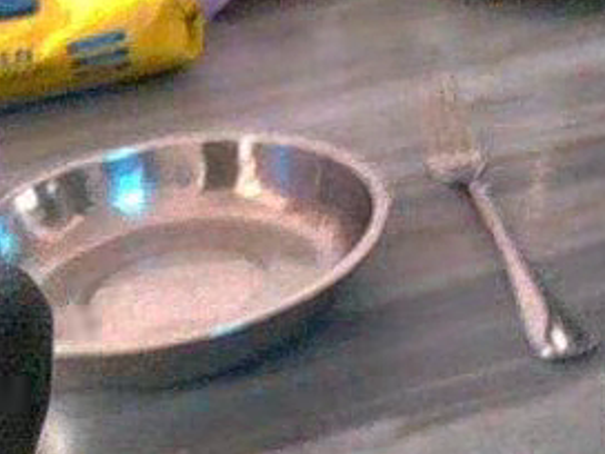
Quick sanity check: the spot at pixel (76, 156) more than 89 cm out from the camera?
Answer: no
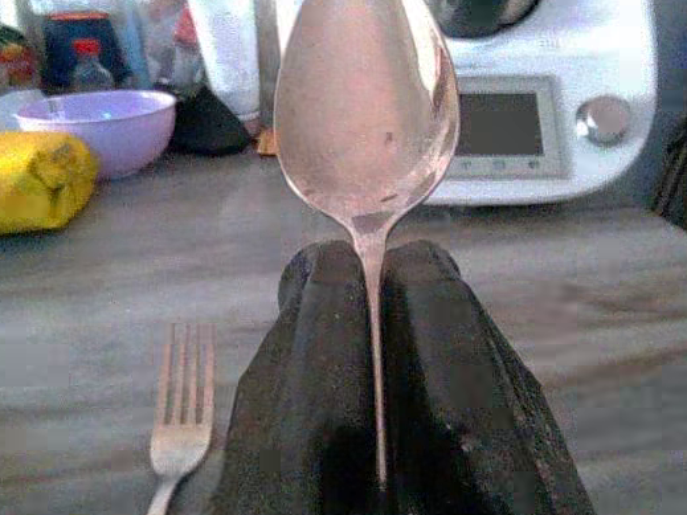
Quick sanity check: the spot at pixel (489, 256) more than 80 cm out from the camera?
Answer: no
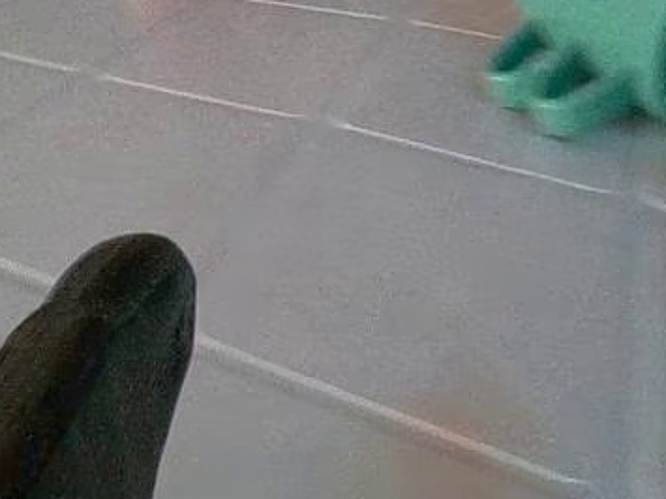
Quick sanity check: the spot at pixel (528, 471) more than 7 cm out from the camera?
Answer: yes
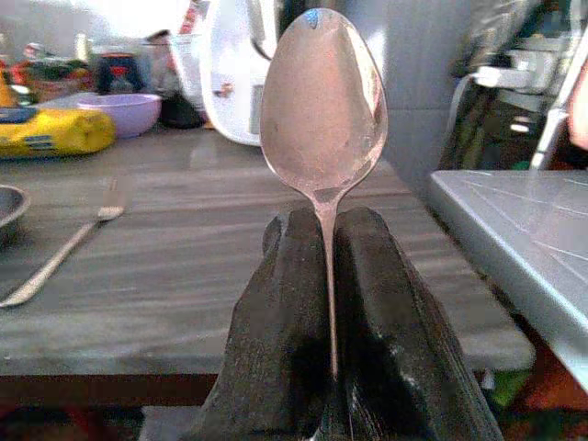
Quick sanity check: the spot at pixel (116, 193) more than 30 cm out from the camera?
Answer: yes
